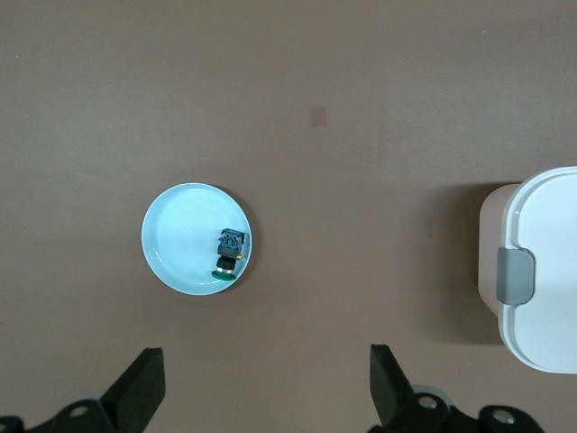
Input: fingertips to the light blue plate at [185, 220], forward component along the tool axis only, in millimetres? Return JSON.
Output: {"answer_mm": 415}
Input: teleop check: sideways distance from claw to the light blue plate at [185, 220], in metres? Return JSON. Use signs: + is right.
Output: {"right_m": -0.165}
